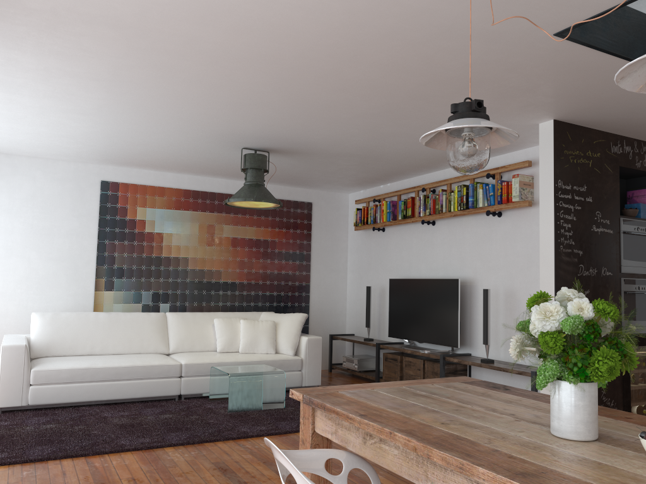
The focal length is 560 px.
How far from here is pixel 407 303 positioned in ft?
21.1

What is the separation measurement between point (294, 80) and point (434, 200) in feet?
9.65

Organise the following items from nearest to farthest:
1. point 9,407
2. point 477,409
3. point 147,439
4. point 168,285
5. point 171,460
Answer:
point 477,409 → point 171,460 → point 147,439 → point 9,407 → point 168,285

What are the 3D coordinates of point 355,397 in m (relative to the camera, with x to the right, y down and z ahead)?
(0.13, 0.60, 2.16)

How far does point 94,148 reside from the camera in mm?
5723

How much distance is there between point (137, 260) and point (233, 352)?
1669mm

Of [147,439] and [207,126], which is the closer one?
[147,439]

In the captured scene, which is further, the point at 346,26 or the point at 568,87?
the point at 568,87

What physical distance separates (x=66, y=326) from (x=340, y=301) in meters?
3.70

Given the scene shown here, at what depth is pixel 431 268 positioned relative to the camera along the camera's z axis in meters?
6.41

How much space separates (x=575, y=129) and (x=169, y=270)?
4714 millimetres

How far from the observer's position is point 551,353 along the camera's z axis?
167 centimetres

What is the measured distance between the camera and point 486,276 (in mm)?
5642

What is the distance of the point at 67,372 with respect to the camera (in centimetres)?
494

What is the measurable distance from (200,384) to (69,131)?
268 cm

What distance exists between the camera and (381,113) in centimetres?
432

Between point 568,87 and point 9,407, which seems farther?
point 9,407

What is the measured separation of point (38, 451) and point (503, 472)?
11.2 feet

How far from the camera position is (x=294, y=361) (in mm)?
5994

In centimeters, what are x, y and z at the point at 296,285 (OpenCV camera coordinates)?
(-36, 60, 764)

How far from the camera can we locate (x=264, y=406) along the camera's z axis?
5.11 metres

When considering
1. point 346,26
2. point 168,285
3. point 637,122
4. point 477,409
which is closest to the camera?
point 477,409

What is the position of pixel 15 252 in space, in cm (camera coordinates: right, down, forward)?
(-334, 11, 607)
